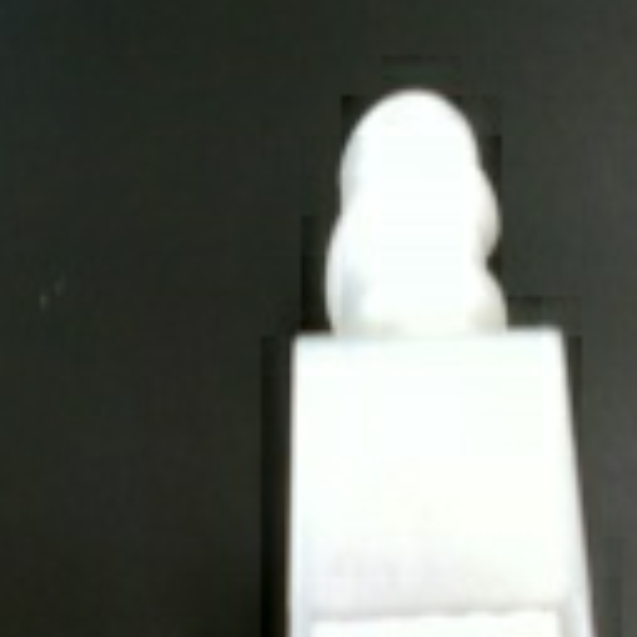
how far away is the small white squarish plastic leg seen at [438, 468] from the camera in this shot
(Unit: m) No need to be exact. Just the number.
0.08
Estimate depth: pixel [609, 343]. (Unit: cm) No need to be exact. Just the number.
12
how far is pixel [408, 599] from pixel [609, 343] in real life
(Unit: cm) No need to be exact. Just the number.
6
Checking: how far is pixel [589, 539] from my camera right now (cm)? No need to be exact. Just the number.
11
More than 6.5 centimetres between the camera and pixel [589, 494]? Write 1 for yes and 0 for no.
1
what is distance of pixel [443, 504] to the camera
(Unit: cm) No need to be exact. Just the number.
8
